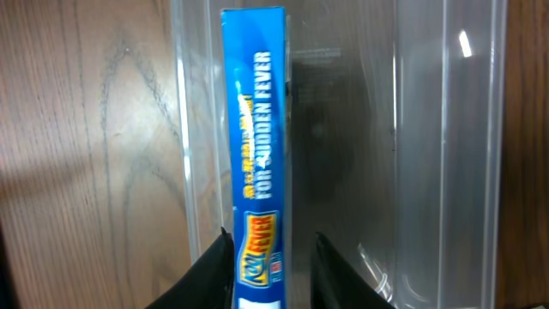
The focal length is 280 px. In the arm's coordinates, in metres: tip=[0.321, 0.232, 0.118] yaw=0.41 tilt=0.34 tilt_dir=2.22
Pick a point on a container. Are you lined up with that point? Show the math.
Container: pixel (397, 61)
Where the gripper would land: (276, 233)
Error right in the picture ≈ 0.080 m
Error up in the picture ≈ 0.092 m
Picture right, in the arm's axes = (cos(yaw), sin(yaw)) = (cos(0.41), sin(0.41)) = (0.917, 0.399)
Picture up, in the arm's axes = (-sin(yaw), cos(yaw)) = (-0.399, 0.917)
Move = error right * picture right + error up * picture up = 0.080 * (0.917, 0.399) + 0.092 * (-0.399, 0.917) = (0.037, 0.116) m
New position = tip + move = (0.321, 0.232) + (0.037, 0.116) = (0.358, 0.348) m
Length of the move = sqrt(0.037^2 + 0.116^2) = 0.122 m
Lined up (within 0.02 m)? 0.122 >= 0.02, so no
